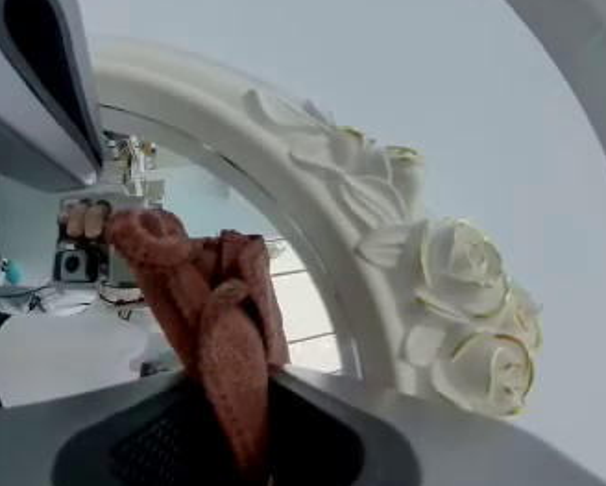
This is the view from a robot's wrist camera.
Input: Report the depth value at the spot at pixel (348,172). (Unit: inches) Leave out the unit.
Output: 6
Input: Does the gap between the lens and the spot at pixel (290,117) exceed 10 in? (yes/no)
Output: No.
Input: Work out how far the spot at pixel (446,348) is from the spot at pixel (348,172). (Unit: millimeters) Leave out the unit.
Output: 94
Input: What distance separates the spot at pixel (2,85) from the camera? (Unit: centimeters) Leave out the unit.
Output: 4
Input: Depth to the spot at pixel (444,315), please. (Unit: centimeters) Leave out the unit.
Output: 12
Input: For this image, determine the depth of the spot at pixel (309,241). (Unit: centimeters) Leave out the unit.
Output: 16
